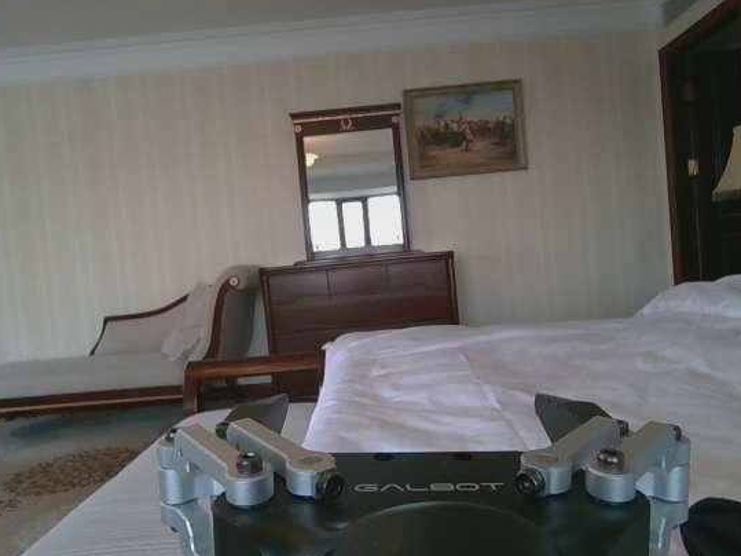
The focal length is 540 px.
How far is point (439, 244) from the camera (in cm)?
367.2
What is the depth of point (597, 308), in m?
3.687
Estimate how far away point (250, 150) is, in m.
3.640
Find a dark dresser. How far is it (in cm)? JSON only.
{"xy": [321, 300], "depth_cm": 319.9}
